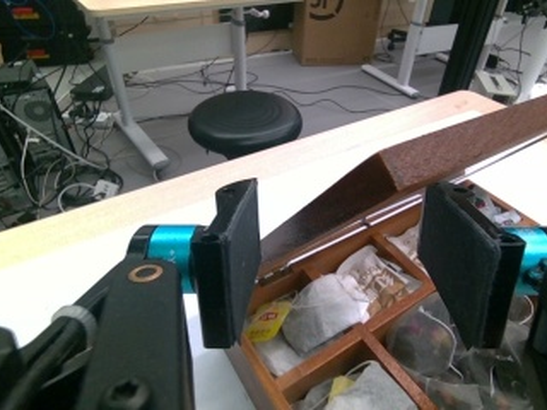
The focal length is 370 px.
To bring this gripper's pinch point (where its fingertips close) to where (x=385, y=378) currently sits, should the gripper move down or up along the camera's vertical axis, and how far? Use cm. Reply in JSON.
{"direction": "down", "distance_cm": 9.2}

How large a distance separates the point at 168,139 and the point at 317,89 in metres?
0.990

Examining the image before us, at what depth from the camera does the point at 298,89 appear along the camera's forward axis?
2.277m

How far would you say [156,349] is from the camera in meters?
0.054

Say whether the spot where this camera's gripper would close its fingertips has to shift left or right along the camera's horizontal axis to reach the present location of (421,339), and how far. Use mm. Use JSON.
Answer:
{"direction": "right", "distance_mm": 69}

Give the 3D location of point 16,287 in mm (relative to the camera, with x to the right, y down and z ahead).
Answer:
(-199, 64, 306)

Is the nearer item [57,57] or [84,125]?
[84,125]

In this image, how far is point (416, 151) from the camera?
81 millimetres

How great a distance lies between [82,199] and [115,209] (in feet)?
3.778

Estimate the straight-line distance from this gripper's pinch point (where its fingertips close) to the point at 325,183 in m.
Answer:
0.311

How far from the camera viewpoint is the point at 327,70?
8.324ft

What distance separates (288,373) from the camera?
199 mm

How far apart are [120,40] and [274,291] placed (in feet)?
5.429

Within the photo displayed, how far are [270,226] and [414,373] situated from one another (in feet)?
0.640

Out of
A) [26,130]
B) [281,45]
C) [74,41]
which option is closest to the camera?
[26,130]

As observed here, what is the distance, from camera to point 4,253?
13.65 inches

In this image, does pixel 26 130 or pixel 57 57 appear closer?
pixel 26 130

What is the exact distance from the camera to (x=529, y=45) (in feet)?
9.662

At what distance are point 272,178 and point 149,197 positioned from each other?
0.136 m

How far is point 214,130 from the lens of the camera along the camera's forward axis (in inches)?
38.17

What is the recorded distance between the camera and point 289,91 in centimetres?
225.8

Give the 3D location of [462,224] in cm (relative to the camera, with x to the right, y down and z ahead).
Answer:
(4.2, 0.4, 7.8)

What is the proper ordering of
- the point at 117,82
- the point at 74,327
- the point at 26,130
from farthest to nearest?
the point at 117,82 → the point at 26,130 → the point at 74,327

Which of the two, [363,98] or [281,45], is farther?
[281,45]

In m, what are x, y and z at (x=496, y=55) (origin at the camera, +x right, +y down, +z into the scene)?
(1.682, -1.131, 2.639)

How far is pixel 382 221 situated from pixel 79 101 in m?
2.145

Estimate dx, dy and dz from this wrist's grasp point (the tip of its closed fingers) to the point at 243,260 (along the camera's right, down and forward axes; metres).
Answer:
(-0.027, 0.011, -0.021)
